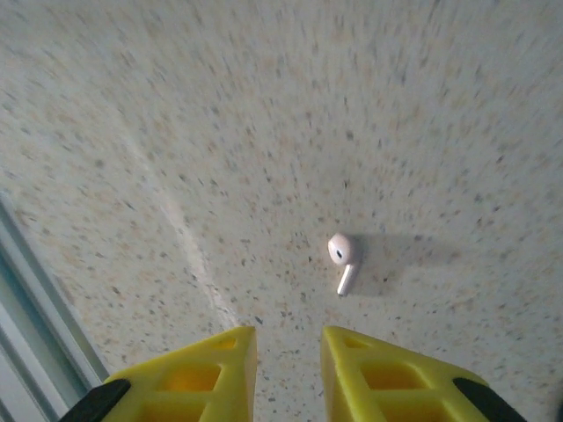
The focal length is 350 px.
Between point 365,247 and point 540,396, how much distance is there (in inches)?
4.72

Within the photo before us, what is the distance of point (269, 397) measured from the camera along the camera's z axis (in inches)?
7.73

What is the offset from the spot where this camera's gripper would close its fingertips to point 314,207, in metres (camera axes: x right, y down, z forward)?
(0.015, -0.039, 0.086)

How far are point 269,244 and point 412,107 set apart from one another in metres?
0.100

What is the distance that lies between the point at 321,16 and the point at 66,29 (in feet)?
0.447

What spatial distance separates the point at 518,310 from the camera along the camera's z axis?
0.174 meters

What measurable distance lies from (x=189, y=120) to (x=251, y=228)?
0.065 m

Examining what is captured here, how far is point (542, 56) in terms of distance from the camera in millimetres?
158

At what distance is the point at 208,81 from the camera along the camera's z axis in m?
0.178

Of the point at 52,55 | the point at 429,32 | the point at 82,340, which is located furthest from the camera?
the point at 82,340

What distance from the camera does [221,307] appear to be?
19.3 cm

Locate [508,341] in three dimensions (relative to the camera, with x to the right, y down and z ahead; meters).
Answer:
(0.117, 0.066, 0.176)

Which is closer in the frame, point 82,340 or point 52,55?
point 52,55

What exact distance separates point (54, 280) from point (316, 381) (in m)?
0.165

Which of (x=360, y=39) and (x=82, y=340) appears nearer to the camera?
(x=360, y=39)

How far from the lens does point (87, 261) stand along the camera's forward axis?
0.199 m

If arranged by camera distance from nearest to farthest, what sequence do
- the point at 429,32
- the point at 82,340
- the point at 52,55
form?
the point at 429,32 → the point at 52,55 → the point at 82,340

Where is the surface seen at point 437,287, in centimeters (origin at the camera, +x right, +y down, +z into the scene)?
(8.0, 3.8, 17.7)

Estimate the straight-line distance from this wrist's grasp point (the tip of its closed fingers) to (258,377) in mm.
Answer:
119

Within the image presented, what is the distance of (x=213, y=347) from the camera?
0.250ft

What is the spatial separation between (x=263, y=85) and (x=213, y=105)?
28 millimetres

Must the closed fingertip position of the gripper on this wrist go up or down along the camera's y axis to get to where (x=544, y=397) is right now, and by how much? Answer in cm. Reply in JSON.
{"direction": "down", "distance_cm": 6.1}

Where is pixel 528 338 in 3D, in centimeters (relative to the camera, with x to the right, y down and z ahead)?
(12.6, 6.4, 17.5)

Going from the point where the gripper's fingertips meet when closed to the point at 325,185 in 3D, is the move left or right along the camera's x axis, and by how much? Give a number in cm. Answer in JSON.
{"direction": "right", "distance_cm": 2.0}

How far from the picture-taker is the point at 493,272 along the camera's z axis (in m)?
0.173

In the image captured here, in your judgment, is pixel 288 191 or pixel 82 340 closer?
pixel 288 191

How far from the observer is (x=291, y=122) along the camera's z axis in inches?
6.90
